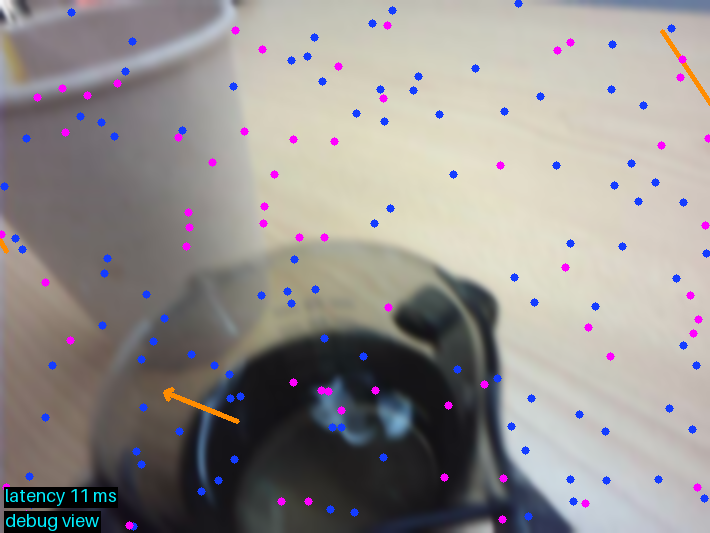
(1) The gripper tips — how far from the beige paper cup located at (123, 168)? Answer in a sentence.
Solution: The gap is 72 millimeters.
